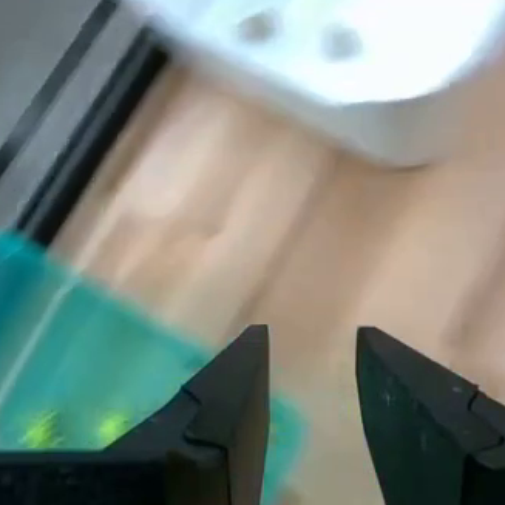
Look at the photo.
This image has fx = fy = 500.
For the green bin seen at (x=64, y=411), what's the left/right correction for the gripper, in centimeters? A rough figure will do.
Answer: Left: 13 cm
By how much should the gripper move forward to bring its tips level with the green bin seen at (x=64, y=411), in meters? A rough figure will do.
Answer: ~0.14 m
